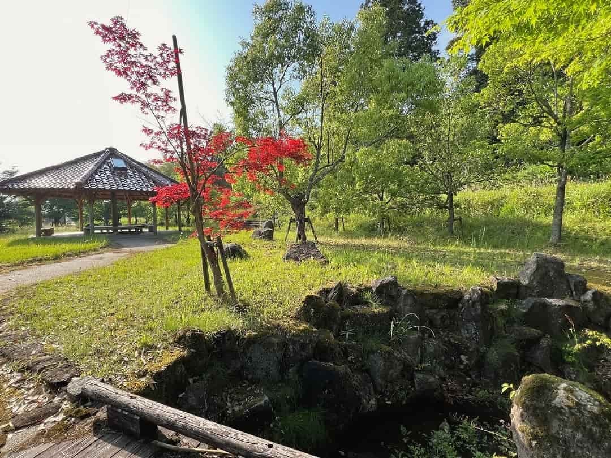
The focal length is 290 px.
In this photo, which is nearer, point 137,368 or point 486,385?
point 137,368

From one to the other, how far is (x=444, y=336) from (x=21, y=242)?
1549cm

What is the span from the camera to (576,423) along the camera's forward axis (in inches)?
83.4

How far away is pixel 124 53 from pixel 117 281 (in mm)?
4202

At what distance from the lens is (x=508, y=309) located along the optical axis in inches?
197

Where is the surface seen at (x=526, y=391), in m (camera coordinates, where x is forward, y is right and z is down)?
(2.32, 1.79, 1.31)

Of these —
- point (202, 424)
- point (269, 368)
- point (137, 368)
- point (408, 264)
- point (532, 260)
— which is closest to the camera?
point (202, 424)

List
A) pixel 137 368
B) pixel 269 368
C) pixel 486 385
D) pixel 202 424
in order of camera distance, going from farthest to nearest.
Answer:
pixel 486 385, pixel 269 368, pixel 137 368, pixel 202 424

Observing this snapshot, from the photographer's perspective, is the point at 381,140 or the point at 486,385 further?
the point at 381,140

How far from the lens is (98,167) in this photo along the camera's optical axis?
14.7 m

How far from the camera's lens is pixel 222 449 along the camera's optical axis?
87.9 inches

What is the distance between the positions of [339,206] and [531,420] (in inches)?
359

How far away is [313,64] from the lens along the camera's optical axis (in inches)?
373

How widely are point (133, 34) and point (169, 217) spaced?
25.6 metres

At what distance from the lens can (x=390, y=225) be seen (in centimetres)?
1312

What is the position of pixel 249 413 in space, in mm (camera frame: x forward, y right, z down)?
(3213, -629, 2065)

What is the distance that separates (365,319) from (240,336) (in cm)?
201

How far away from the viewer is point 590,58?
5645 mm

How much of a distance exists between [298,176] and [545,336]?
787 centimetres

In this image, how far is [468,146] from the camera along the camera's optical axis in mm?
10055

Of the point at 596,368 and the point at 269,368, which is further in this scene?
the point at 596,368

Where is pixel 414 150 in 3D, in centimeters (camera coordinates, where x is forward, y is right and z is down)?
(1055, 400, -288)

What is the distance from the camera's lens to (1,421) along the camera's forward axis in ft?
8.00
